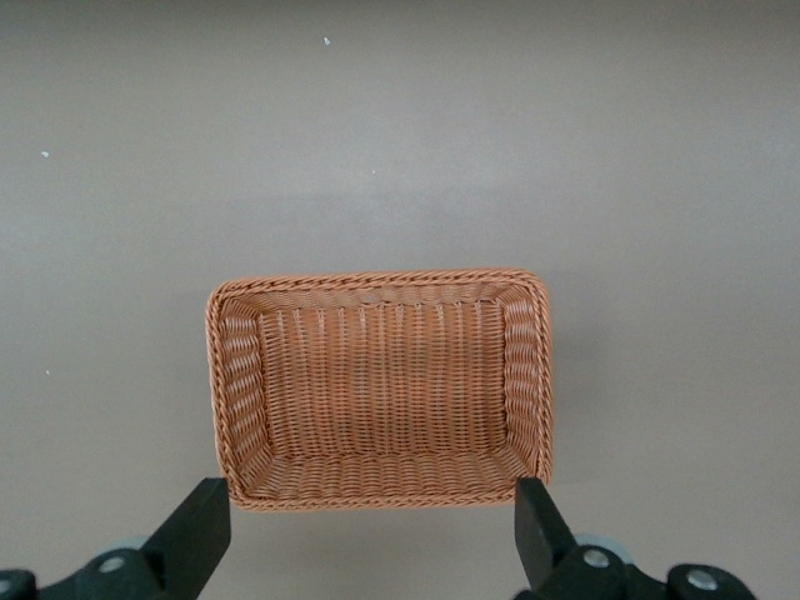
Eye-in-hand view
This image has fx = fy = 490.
Operator: Under 20 centimeters from my fingertips to the whole basket at <236, 374>?
Robot: no
